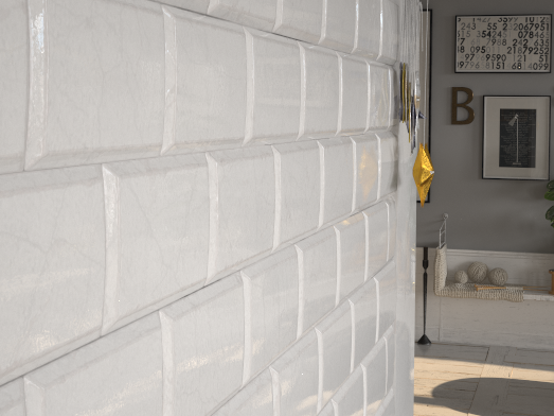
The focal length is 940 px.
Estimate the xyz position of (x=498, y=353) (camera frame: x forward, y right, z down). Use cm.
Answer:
(574, 135, 88)

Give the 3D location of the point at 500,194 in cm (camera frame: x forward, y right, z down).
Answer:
(586, 141, -8)

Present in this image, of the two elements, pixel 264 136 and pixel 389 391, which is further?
pixel 389 391

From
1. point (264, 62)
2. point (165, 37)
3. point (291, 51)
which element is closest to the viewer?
point (165, 37)

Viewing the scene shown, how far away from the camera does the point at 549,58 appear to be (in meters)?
5.67

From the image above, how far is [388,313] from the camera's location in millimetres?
1679

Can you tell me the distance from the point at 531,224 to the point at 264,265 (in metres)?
5.09

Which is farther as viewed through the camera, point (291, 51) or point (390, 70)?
point (390, 70)

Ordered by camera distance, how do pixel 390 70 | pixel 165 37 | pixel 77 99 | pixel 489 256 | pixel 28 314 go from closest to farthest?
pixel 28 314 → pixel 77 99 → pixel 165 37 → pixel 390 70 → pixel 489 256

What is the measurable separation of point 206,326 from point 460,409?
4.10 m

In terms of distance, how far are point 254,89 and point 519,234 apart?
5.17m

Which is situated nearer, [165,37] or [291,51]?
[165,37]

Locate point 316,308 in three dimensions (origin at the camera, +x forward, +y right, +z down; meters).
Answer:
(1.19, 0.05, 0.13)

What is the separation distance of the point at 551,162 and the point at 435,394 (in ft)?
5.64

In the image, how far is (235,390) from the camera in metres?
0.92

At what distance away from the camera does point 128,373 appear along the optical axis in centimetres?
69

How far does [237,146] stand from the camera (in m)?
0.91

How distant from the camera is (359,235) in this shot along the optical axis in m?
1.43

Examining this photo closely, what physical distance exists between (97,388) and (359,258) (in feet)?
2.70

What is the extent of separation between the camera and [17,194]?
54cm

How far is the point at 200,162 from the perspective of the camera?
805 mm

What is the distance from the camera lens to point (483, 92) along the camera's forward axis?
5.83 m

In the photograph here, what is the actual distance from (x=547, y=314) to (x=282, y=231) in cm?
514
